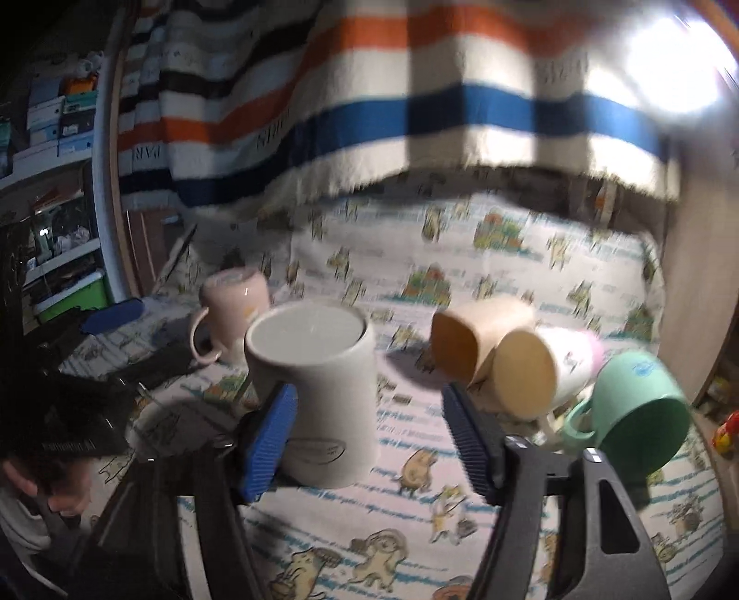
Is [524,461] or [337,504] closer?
[524,461]

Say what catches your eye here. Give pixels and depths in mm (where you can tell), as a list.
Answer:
- tan cup (481, 342): 233 mm
- grey cup (318, 384): 132 mm
- green mug (641, 410)
- striped blanket (415, 101): 309 mm
- white cup (544, 369): 188 mm
- patterned cloth (415, 507): 156 mm

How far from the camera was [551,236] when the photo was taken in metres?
0.348

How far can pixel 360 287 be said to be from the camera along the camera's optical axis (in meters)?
0.466

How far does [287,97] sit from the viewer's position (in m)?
0.354

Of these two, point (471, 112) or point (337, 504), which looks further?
point (471, 112)

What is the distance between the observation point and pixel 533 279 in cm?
37.3

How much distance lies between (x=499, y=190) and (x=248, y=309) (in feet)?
1.550

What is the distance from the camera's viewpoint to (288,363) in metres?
0.128

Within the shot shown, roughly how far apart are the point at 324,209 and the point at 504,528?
48.2 cm

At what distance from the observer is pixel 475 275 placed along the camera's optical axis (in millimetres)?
407

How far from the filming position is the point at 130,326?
0.385 meters

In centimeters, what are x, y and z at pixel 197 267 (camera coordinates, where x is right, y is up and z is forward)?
(-39.3, 9.9, 55.7)

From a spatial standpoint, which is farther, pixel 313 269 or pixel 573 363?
pixel 313 269

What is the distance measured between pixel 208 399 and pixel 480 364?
26.9cm

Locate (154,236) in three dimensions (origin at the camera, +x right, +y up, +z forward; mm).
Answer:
(-1112, 388, 1123)

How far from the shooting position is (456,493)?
162 millimetres

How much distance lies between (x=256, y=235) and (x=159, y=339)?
0.272 meters
